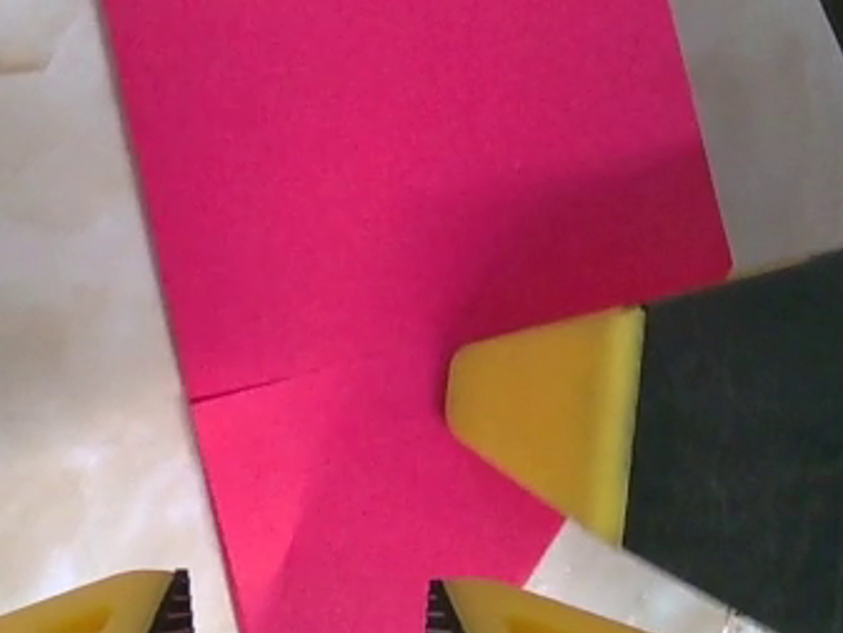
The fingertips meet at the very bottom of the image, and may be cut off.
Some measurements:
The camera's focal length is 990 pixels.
<question>In 3D, how far are the fingertips from the paper at (401, 78)?
A. 0.187 metres
B. 0.120 metres</question>
<answer>B. 0.120 metres</answer>
